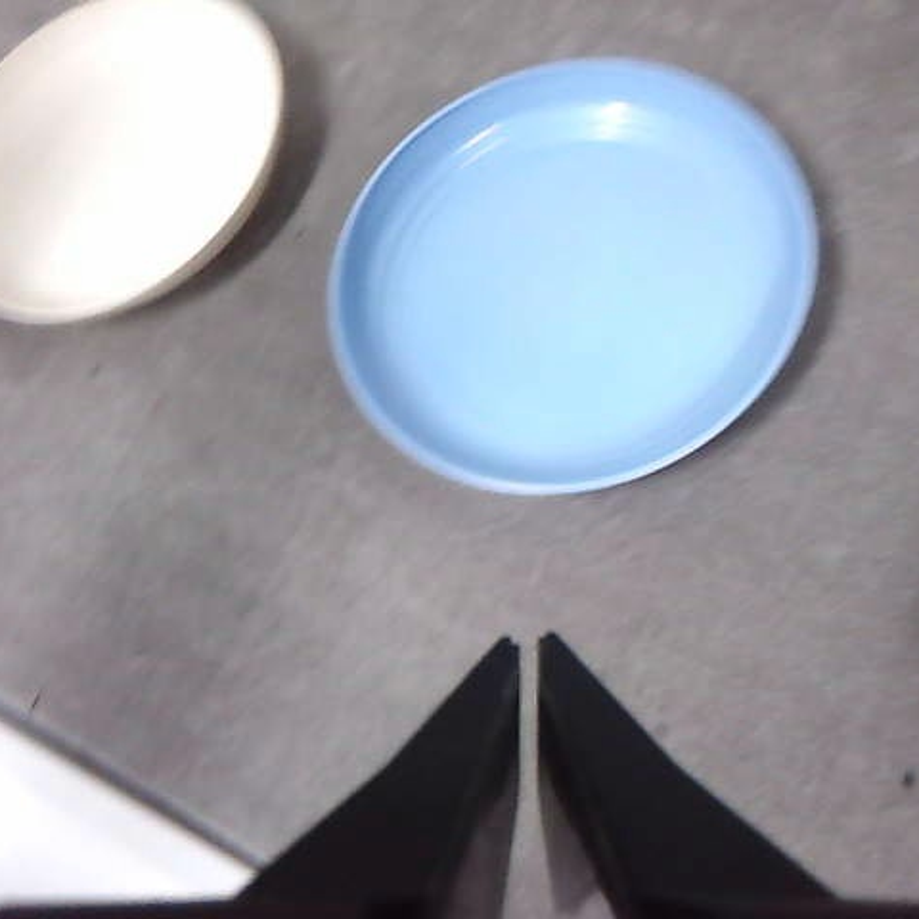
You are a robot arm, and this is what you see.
Q: How far off is the white plate at pixel (108, 157) from the blue plate at pixel (575, 267)? Use inches.
A: The white plate at pixel (108, 157) lies at a distance from the blue plate at pixel (575, 267) of about 10.5 in.
Q: 10 in wide hole, the blue plate at pixel (575, 267) pass or not
A: Yes.
Q: Checking: how far is the blue plate at pixel (575, 267) from my camera right now? Use inches.
A: From the viewpoint of this photo, the blue plate at pixel (575, 267) is 14.7 in away.
